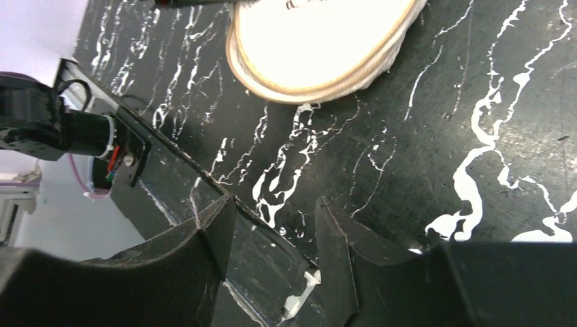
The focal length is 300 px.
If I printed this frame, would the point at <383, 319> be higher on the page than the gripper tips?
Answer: No.
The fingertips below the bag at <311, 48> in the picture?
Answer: Yes.
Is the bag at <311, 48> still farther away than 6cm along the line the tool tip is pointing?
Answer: Yes.
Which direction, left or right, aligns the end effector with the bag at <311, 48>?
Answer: Right.
